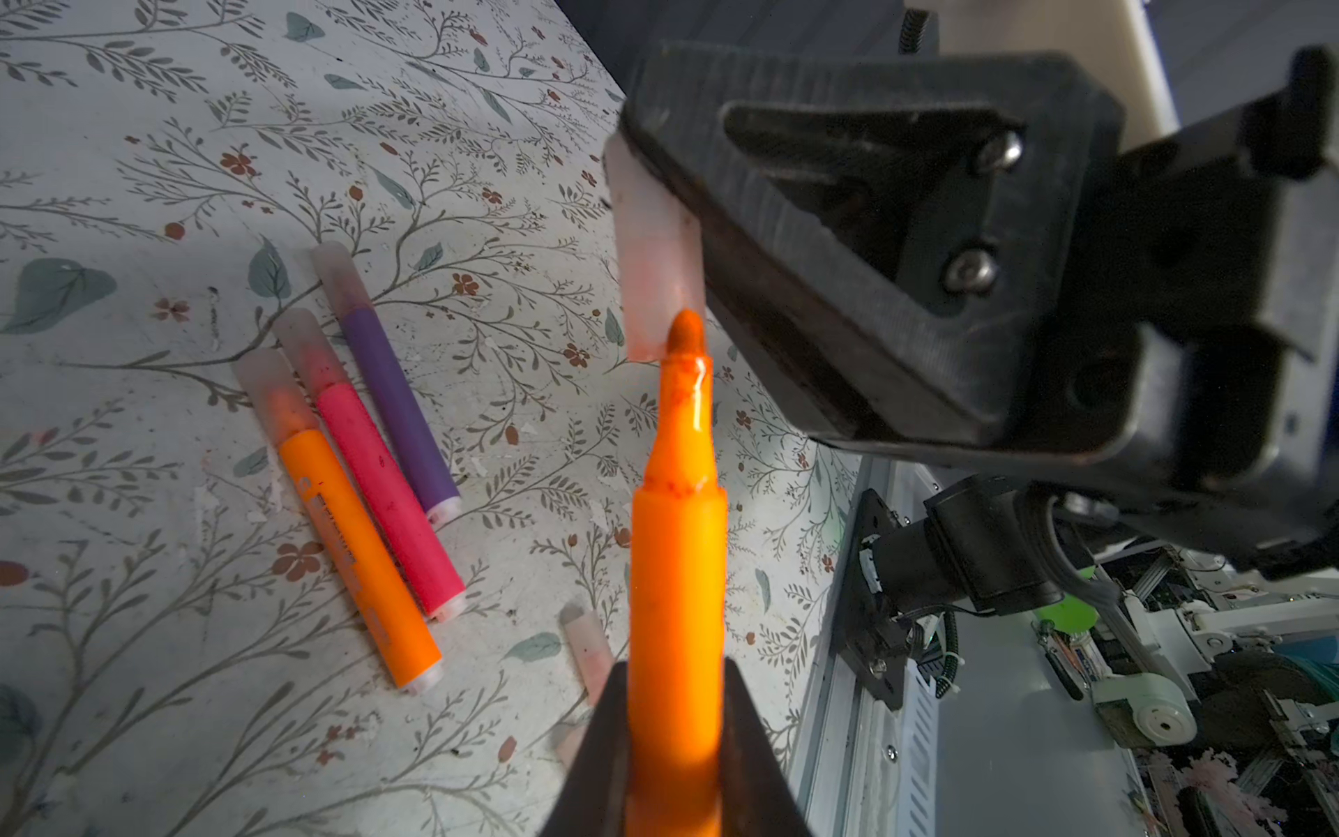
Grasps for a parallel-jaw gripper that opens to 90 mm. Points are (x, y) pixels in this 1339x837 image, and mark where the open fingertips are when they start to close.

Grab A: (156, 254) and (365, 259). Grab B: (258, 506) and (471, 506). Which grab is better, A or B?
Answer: B

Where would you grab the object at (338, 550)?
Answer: [[237, 468], [441, 422]]

